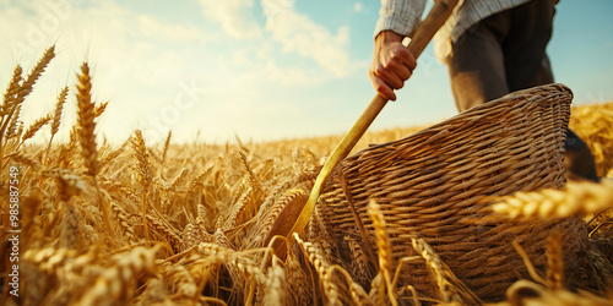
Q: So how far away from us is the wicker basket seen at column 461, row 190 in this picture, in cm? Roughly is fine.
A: 57 centimetres.
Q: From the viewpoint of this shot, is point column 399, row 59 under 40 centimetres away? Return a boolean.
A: False
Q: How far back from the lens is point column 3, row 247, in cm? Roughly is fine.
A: 47 centimetres.
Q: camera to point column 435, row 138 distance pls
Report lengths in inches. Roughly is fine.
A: 22 inches.
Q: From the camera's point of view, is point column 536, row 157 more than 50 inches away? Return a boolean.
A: False
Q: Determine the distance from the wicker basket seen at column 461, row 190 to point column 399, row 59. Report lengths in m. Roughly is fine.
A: 0.34 metres.
